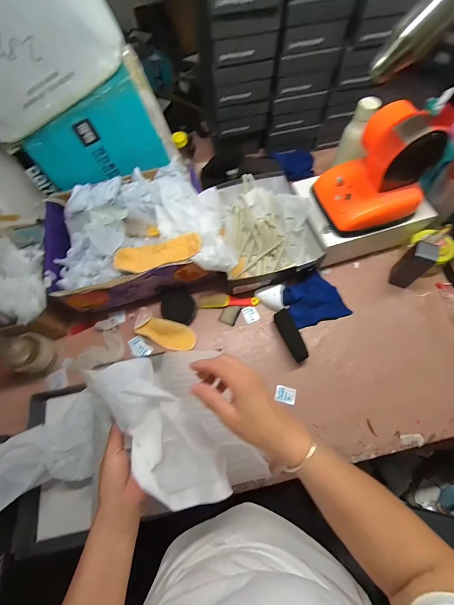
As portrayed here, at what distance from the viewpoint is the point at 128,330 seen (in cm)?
69.6

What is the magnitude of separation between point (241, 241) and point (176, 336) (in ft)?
1.06

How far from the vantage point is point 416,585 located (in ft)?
0.82

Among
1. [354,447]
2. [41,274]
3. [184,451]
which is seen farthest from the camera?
[41,274]

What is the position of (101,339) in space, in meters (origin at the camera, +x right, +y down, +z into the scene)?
(-0.331, 0.097, 0.692)

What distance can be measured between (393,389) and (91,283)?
744 millimetres

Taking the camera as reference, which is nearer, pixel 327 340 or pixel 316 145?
pixel 327 340

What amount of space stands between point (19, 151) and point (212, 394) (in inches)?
29.36

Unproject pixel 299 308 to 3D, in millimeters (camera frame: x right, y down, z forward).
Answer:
(188, 15, 682)

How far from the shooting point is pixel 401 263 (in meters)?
0.66

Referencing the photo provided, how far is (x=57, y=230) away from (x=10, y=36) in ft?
1.22

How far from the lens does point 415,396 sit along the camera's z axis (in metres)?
0.60

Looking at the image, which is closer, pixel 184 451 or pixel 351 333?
pixel 184 451

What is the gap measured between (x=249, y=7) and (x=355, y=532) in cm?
93.0

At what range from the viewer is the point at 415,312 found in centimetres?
67.9

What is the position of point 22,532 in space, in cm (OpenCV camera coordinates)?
(-40.0, 45.0, 51.5)

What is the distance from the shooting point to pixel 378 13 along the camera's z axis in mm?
602

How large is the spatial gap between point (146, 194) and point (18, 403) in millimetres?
580

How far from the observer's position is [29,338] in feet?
2.01

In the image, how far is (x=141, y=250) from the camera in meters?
0.62

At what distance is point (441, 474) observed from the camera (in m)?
0.82

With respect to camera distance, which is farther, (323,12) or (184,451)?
(323,12)

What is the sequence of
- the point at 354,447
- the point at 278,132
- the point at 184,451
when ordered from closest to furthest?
the point at 184,451 < the point at 354,447 < the point at 278,132
